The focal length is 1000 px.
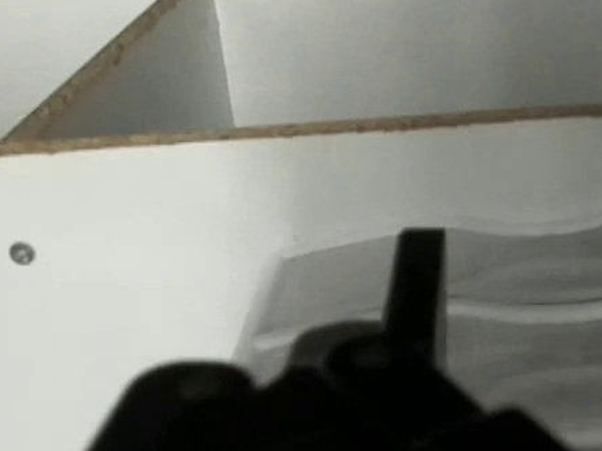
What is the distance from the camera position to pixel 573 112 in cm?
30.1

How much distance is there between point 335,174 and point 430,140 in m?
0.03

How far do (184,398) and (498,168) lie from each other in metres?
0.21

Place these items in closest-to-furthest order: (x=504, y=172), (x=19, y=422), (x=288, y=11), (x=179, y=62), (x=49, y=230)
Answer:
(x=504, y=172) → (x=49, y=230) → (x=19, y=422) → (x=179, y=62) → (x=288, y=11)

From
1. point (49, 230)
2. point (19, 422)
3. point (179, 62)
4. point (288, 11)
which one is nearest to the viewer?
point (49, 230)

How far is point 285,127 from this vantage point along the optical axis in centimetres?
31.9

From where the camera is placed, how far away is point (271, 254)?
329mm

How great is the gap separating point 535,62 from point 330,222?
313 millimetres

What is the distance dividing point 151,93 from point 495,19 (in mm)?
221

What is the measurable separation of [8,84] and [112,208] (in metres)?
0.34

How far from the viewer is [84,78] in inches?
15.88

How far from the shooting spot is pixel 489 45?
0.59 metres

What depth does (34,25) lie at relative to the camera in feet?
2.04

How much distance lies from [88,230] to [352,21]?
0.999 ft

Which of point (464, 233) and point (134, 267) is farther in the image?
point (134, 267)

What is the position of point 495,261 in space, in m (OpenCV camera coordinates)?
(0.056, 0.010, 0.283)

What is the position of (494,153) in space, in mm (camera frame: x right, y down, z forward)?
(60, -22, 306)

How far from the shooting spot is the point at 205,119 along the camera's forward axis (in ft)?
1.84

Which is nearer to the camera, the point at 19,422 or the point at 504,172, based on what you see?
the point at 504,172

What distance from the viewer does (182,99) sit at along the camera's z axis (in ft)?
1.71

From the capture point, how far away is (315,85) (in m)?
0.61

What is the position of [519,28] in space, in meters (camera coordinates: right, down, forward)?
(0.129, -0.118, 0.582)
